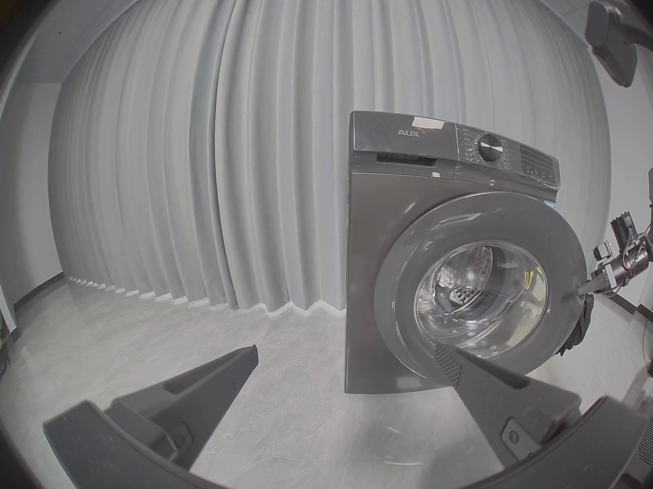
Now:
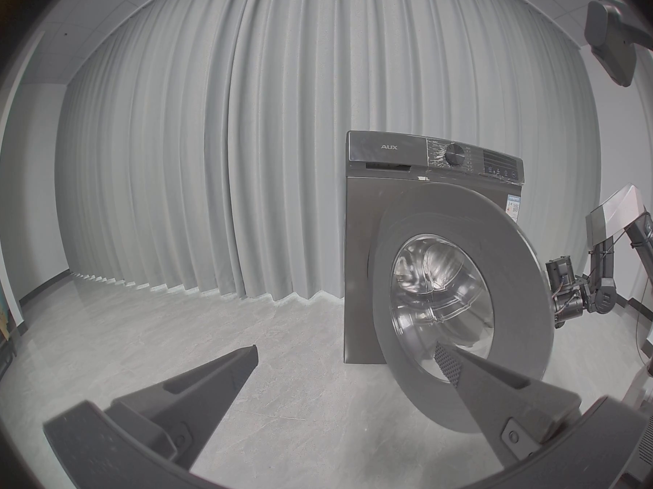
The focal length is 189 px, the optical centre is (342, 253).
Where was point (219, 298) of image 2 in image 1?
[208, 309]
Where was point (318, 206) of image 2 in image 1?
[316, 209]
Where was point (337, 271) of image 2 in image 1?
[337, 282]
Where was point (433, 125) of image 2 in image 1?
[447, 119]
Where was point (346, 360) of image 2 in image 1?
[346, 387]
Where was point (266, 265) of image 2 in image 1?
[258, 275]
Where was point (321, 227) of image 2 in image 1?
[320, 232]
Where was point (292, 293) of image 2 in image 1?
[289, 302]
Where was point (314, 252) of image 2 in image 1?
[311, 261]
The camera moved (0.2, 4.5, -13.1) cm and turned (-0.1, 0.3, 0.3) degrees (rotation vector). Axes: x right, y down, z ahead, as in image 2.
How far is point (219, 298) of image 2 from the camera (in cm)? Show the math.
Same point in image 1: (208, 309)
Lens distortion: too large to triangulate
Depth by eye ≈ 115.0 cm
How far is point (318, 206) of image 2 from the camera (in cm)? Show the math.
Same point in image 1: (316, 209)
Lens distortion: small
With the camera's turn undone = (316, 209) rotated by (0.1, -0.3, -0.3) degrees = (315, 209)
Shift in x = 315 − 318 = -3 px, too small to triangulate
Depth by eye ≈ 102.7 cm
